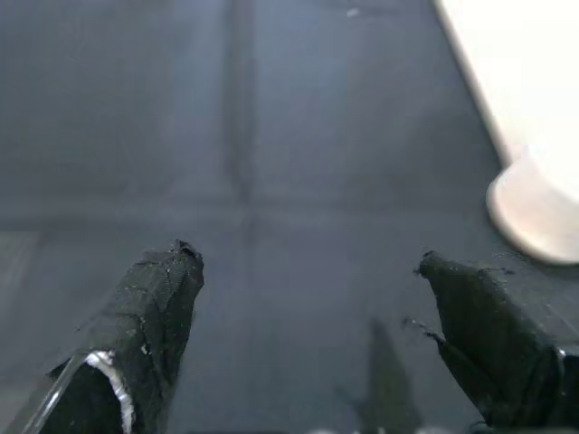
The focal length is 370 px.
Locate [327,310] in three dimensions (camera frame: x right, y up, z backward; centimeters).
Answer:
(1.7, -4.2, -17.3)

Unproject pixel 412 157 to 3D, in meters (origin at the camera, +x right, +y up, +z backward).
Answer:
(0.074, 0.038, -0.228)

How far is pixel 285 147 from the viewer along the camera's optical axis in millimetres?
223

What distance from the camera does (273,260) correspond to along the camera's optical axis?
185 mm

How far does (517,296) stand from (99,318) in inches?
3.02

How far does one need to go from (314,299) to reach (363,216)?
56 millimetres

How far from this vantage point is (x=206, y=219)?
195 millimetres

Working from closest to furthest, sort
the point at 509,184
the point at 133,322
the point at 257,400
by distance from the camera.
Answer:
the point at 133,322, the point at 257,400, the point at 509,184

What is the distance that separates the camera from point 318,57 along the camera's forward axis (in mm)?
259

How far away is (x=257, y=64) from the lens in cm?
24.7

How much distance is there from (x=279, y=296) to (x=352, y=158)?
9.7 centimetres

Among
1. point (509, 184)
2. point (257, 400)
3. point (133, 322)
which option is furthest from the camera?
point (509, 184)

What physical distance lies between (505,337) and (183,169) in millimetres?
181

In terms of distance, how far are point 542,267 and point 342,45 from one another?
19.2 centimetres

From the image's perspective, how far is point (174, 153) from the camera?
0.21 metres

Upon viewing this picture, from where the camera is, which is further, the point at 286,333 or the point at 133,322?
the point at 286,333

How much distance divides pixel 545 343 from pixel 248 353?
0.384 feet

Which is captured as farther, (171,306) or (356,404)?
(356,404)

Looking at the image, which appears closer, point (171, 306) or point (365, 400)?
point (171, 306)

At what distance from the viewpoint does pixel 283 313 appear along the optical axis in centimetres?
17.0

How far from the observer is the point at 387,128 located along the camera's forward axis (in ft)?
0.78

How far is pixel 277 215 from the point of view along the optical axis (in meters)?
0.20

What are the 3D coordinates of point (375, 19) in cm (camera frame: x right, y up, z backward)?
(6.4, 15.4, -28.4)
